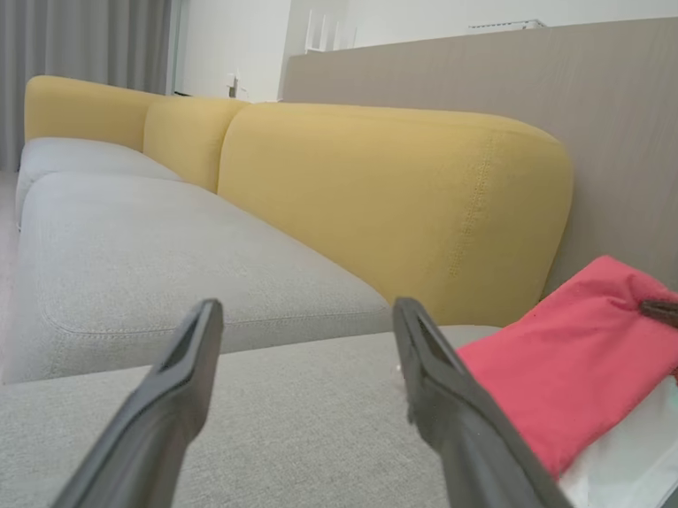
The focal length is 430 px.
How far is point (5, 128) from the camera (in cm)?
290.4
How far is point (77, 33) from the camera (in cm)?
293.2
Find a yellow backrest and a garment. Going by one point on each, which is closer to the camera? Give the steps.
Yellow backrest: pixel (420, 193), depth ≈ 76.4 cm
Garment: pixel (577, 361), depth ≈ 31.6 cm
Compare the depths: 31.6 < 76.4
Answer: garment
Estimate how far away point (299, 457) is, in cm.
27.6
